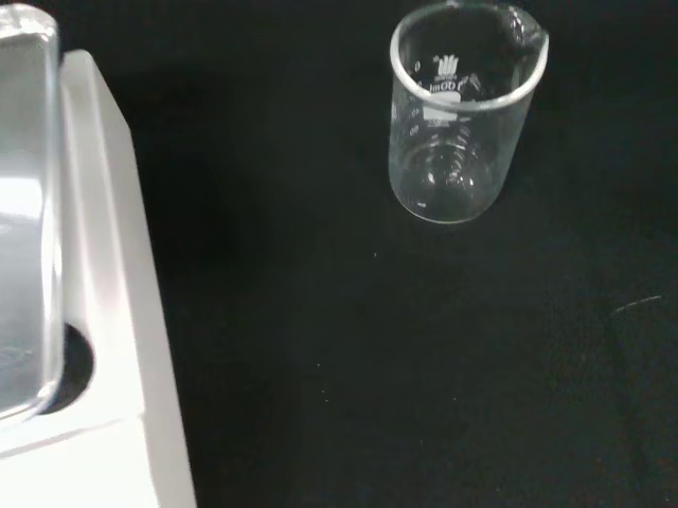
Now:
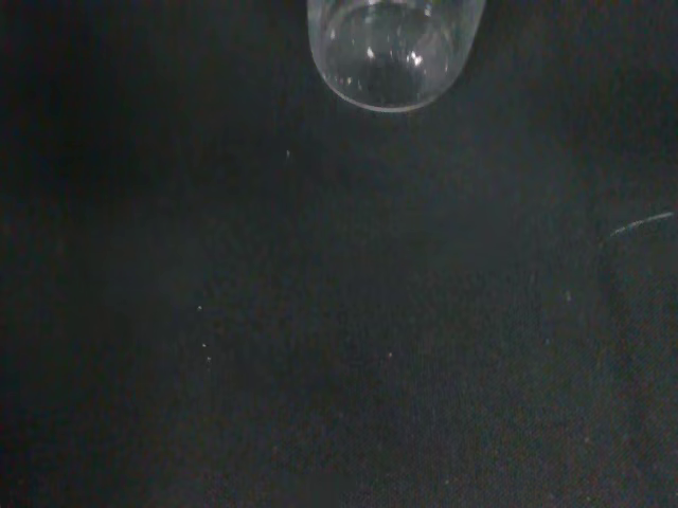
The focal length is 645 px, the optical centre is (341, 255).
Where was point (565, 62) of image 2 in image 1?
[576, 187]
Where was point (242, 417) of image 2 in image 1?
[352, 440]
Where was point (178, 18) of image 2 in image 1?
[297, 162]
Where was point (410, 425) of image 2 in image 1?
[470, 448]
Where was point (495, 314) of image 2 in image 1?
[529, 370]
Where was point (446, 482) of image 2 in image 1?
[497, 487]
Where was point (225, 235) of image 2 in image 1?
[335, 313]
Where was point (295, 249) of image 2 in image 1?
[384, 323]
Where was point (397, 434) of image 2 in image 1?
[462, 453]
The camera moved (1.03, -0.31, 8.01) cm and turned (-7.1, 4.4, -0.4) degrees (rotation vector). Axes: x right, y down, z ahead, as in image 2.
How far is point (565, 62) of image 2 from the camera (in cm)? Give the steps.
Same point in image 1: (576, 187)
Lens distortion: small
Corrected for the turn = (576, 187) rotated by (7.1, -4.4, 0.4) degrees = (526, 109)
Shift in y = 109 − 62 = 47 px
Pixels from centre = 109 − 255 = -146 px
Depth = (focal length × move down − pixels from centre × move ahead) / shift = (645 × (-0.31) − (-146) × 8.01) / 47 = (-199.95 − (-1169.46)) / 47 = 969.51 / 47 = 20.6 cm
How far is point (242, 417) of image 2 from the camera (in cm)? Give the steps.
Same point in image 1: (352, 440)
Lens distortion: small
Corrected for the turn = (352, 440) rotated by (7.1, -4.4, 0.4) degrees = (302, 356)
Shift in y = 356 − 417 = -61 px
Pixels from centre = 356 − 255 = 101 px
Depth = (focal length × move down − pixels from centre × move ahead) / shift = (645 × (-0.31) − 101 × 8.01) / (-61) = (-199.95 − 809.01) / (-61) = -1008.96 / (-61) = 16.5 cm
